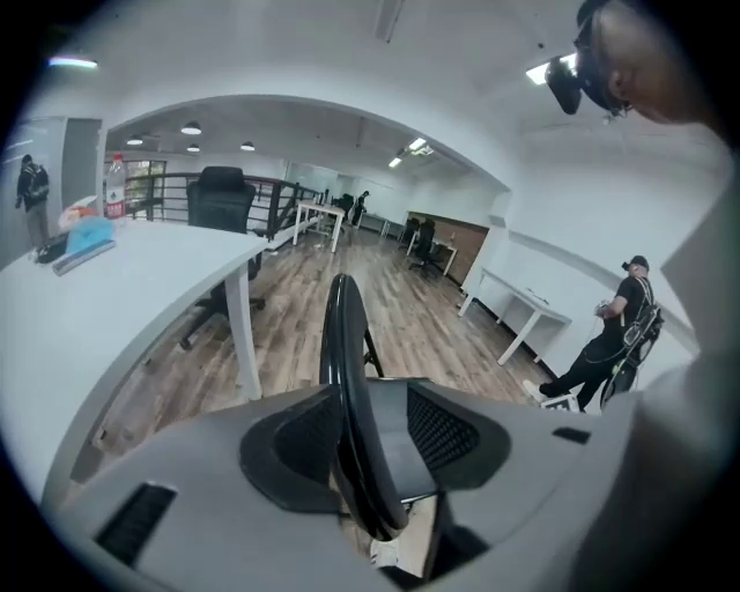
| nearer item, the spot at pixel (478, 157) vs the spot at pixel (513, 267) | the spot at pixel (478, 157) |
| measured depth of the spot at pixel (389, 272) | 10 ft |
| the spot at pixel (368, 288) distance from lens | 8 ft |
| depth reading for the spot at pixel (423, 309) | 7 ft |
